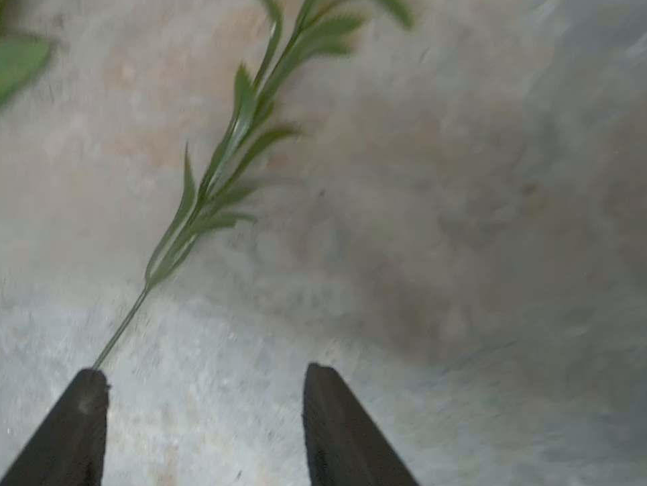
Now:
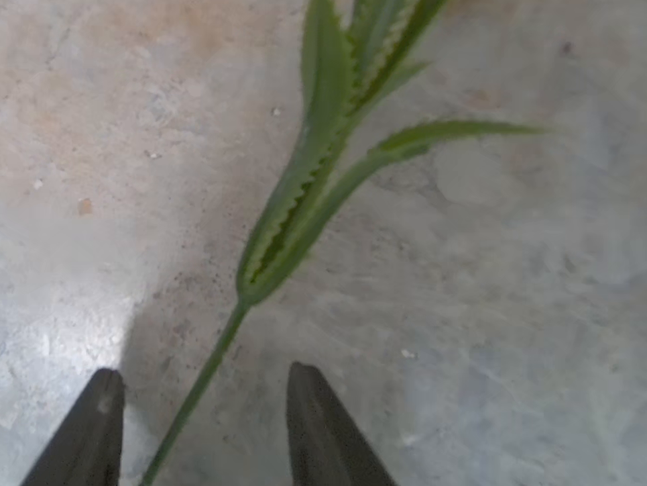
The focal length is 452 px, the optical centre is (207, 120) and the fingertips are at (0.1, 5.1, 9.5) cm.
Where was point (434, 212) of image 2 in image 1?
[253, 264]
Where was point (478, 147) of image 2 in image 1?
[277, 234]
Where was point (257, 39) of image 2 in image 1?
[181, 163]
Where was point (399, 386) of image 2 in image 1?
[225, 354]
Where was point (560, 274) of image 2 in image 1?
[310, 306]
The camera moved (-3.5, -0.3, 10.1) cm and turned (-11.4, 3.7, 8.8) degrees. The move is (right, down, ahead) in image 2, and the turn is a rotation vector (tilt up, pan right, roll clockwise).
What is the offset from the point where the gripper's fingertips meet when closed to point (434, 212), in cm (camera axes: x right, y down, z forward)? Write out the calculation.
Same point in image 1: (253, 264)
Lens distortion: small
With the camera's turn undone = (253, 264) rotated by (11.4, -3.7, -8.8) degrees = (236, 163)
Disparity in x = 236 - 434 = -198 px
Pixels from centre = 236 - 207 = 29 px
Depth = (focal length · move right - pixels from centre · move ahead) / disparity = (452 · (-3.5) - 29 · 10.1) / (-198) = (-1582 - 292.9) / (-198) = -1874.9 / (-198) = 9.5 cm
Right of the camera = (x - centre x) · depth / focal length = (434 - 207) · 9.5 / 452 = 4.8 cm
Down from the camera = (y - centre y) · depth / focal length = (212 - 120) · 9.5 / 452 = 1.9 cm
From the fingertips = (right, down, depth) - fingertips = (4.8, 1.9, 9.5) - (0.1, 5.1, 9.5) = (4.7, -3.2, 0.0) cm
If I closed now, would that point be between the fingertips? no
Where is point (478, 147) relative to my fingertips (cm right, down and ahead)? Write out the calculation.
Same point in image 1: (277, 234)
Lens distortion: small
With the camera's turn undone = (277, 234) rotated by (11.4, -3.7, -8.8) degrees = (255, 132)
Disparity in x = 255 - 478 = -223 px
Pixels from centre = 255 - 207 = 48 px
Depth = (focal length · move right - pixels from centre · move ahead) / disparity = (452 · (-3.5) - 48 · 10.1) / (-223) = (-1582 - 484.8) / (-223) = -2066.8 / (-223) = 9.3 cm
Right of the camera = (x - centre x) · depth / focal length = (478 - 207) · 9.3 / 452 = 5.6 cm
Down from the camera = (y - centre y) · depth / focal length = (147 - 120) · 9.3 / 452 = 0.6 cm
From the fingertips = (right, down, depth) - fingertips = (5.6, 0.6, 9.3) - (0.1, 5.1, 9.5) = (5.5, -4.5, -0.2) cm
If I closed now, would that point be between the fingertips? no
